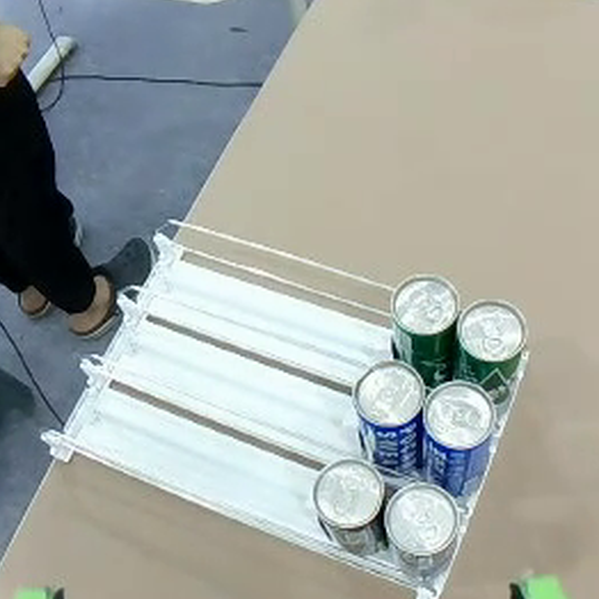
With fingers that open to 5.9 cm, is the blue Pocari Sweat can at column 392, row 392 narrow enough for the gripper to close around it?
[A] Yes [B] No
[A]
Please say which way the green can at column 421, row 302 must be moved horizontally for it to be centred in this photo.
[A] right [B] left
[B]
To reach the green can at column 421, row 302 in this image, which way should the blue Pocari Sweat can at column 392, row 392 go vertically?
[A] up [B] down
[A]
